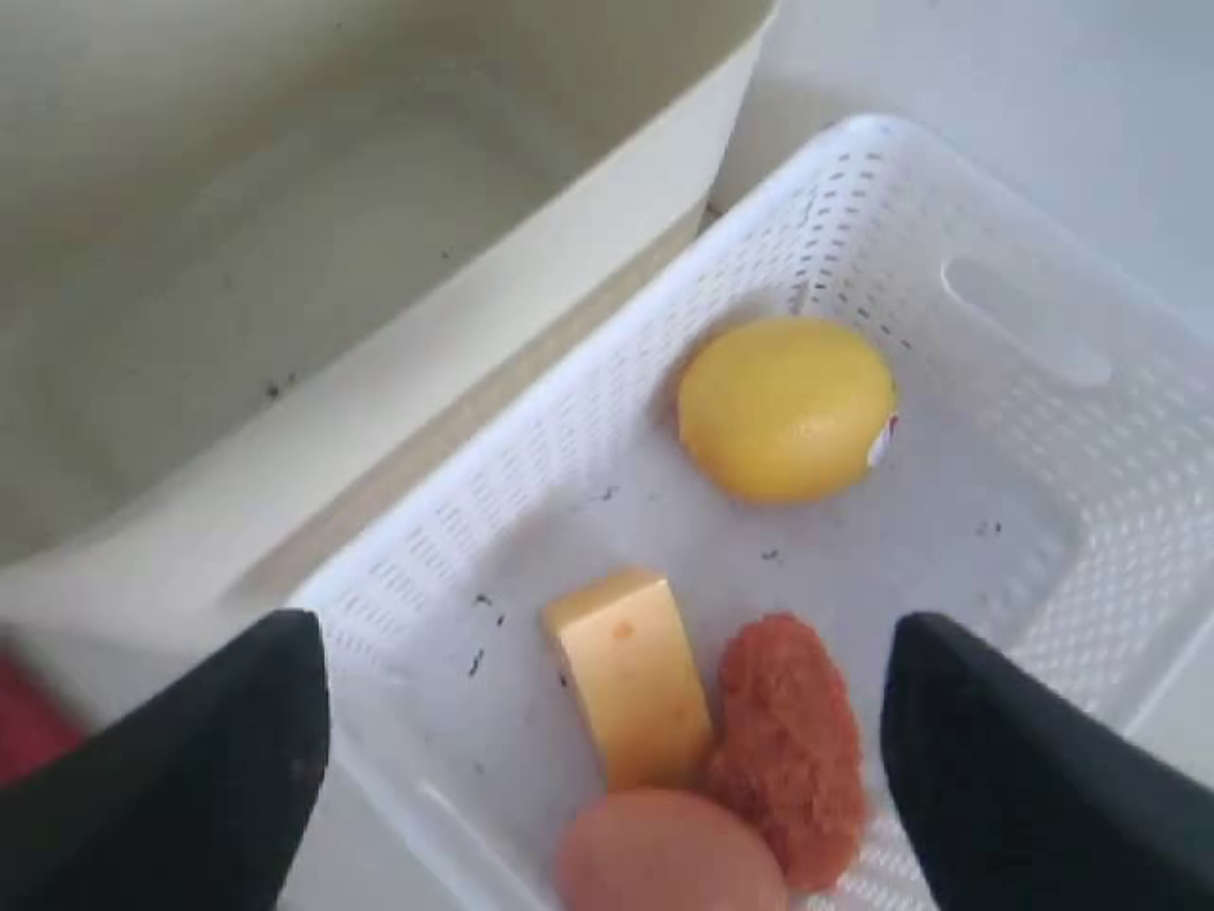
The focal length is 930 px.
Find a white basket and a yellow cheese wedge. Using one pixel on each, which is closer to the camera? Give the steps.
White basket: at (1034, 507), depth ≈ 30.1 cm
Yellow cheese wedge: at (617, 634), depth ≈ 24.5 cm
Depths: 24.5 < 30.1
Closer: yellow cheese wedge
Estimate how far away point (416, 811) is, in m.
0.19
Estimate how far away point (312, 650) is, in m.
0.11
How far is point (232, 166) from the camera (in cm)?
34.0
